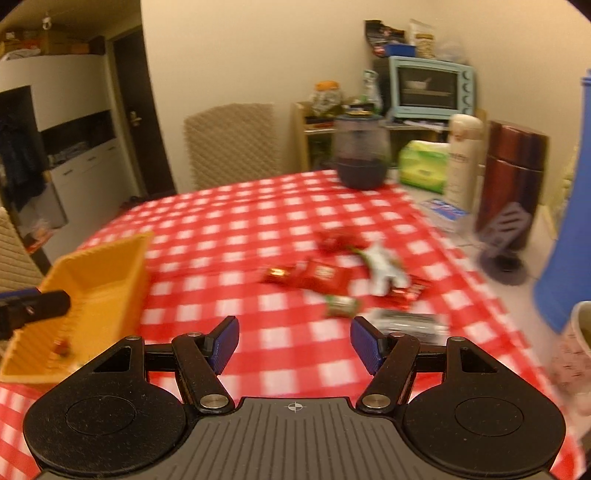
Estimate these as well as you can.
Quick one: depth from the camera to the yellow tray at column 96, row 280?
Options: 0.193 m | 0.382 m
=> 0.382 m
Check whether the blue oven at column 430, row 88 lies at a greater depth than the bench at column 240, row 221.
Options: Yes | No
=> Yes
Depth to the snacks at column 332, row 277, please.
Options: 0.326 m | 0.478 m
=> 0.326 m
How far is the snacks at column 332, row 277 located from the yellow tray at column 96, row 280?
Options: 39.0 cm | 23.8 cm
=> 39.0 cm
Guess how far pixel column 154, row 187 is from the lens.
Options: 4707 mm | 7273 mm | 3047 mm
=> 3047 mm
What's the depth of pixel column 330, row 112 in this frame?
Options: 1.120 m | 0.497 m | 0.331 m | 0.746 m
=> 1.120 m
